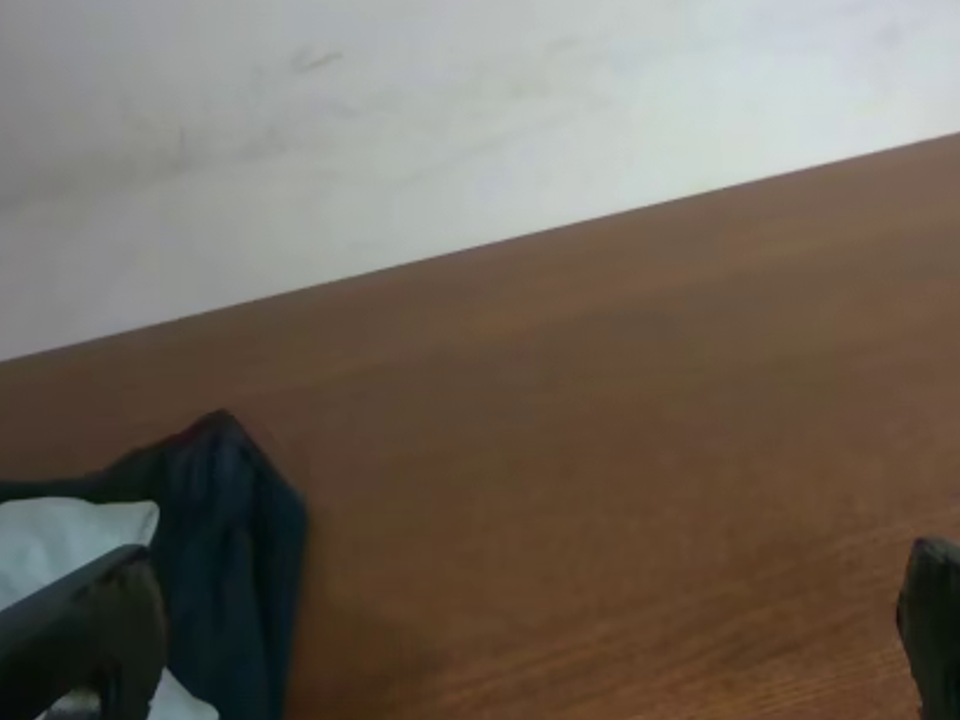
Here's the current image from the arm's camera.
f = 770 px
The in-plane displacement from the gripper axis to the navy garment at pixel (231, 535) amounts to 133 millimetres left and 159 millimetres down.
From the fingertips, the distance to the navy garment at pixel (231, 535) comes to 276 millimetres.
